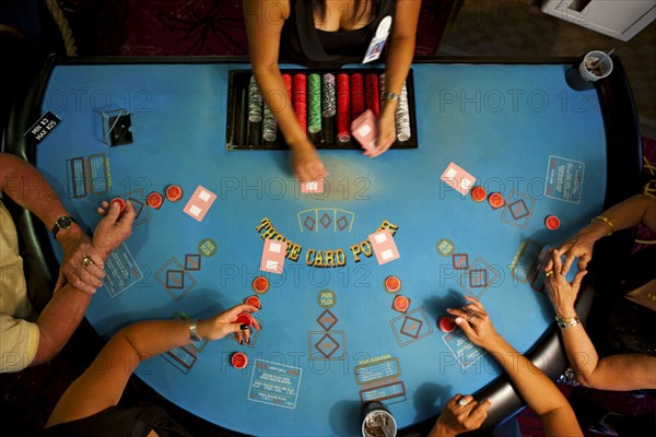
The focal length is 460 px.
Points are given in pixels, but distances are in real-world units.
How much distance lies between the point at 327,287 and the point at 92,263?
35.2 inches

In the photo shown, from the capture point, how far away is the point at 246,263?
1.83 meters

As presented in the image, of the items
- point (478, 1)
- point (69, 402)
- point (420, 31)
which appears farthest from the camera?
point (420, 31)

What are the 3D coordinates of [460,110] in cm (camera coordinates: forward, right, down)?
(197, 56, -46)

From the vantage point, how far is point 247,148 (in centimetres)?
190

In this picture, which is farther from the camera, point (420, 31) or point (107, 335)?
point (420, 31)

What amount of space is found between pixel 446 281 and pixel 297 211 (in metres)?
0.65

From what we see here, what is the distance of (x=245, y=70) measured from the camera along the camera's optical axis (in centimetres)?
198

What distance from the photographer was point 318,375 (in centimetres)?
176

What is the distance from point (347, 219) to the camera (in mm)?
1850

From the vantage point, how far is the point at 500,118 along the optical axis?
196cm

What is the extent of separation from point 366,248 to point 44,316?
124 cm

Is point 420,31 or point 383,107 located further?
point 420,31

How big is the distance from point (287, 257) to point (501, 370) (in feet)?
3.06

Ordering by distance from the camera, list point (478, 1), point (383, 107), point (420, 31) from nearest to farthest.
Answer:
1. point (383, 107)
2. point (478, 1)
3. point (420, 31)

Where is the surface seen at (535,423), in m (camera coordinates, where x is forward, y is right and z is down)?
(2.60, 1.16, 1.15)

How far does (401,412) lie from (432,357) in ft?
0.77

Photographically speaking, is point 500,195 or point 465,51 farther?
point 465,51

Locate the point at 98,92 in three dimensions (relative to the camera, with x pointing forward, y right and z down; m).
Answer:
(1.98, -0.98, -0.54)

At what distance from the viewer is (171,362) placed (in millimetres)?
1784

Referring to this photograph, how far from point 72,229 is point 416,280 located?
1.36m

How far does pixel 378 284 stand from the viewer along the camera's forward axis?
1.81 metres

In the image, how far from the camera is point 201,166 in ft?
6.25
